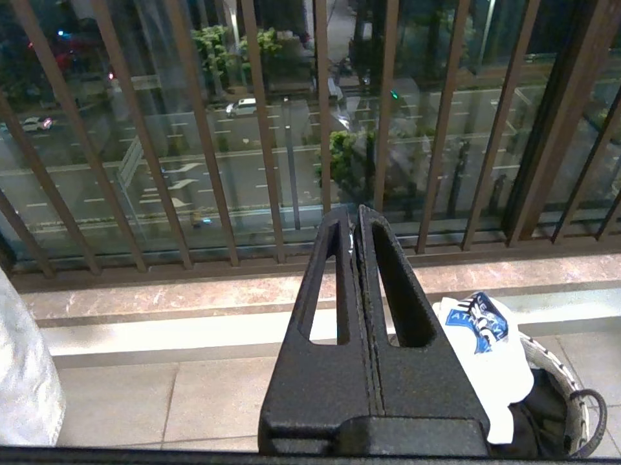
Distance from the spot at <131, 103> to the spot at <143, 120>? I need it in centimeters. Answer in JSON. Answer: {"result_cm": 4.0}
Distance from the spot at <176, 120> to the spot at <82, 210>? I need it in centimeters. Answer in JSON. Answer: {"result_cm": 38.4}
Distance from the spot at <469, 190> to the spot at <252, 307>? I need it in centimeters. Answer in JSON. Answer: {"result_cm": 64.5}
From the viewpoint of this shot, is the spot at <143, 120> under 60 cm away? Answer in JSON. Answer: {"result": false}
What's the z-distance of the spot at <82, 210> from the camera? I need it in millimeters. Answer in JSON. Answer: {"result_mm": 1054}
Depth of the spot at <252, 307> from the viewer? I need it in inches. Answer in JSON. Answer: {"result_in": 44.8}
